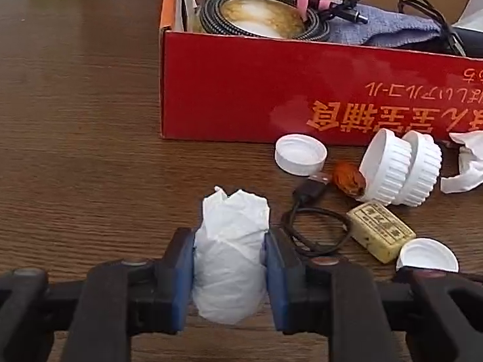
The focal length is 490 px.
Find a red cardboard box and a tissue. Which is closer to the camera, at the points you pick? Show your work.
Red cardboard box: at (226, 86), depth ≈ 27.4 cm
Tissue: at (229, 241), depth ≈ 14.0 cm
Depths: 14.0 < 27.4
Closer to the camera: tissue
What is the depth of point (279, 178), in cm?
27.3
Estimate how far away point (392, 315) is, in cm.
9.2
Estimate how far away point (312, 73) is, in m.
0.271
